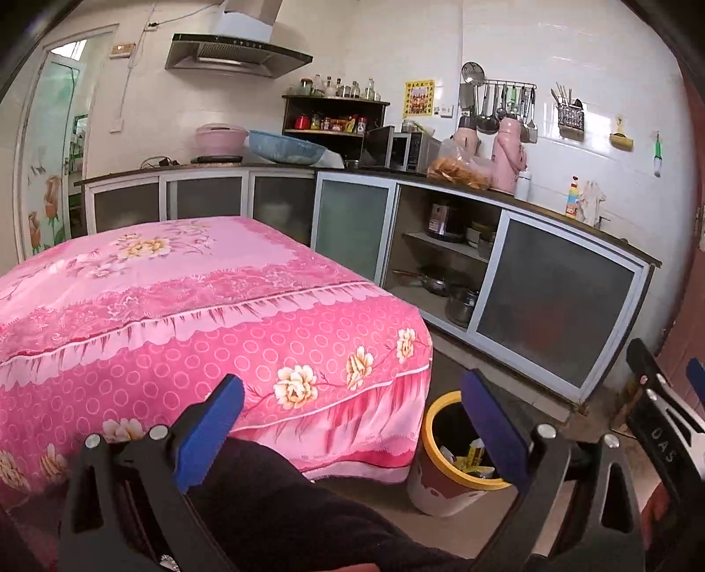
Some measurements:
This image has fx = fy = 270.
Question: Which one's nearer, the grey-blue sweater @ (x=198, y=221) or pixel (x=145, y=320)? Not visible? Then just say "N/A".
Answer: N/A

Question: I'd like the distance from the camera to pixel (x=351, y=173).
Answer: approx. 53.8 inches

Question: Which object, pixel (x=235, y=201) or the pink-covered bench @ (x=176, y=282), has more distance to the camera? Not visible? Then just say "N/A".
Answer: pixel (x=235, y=201)

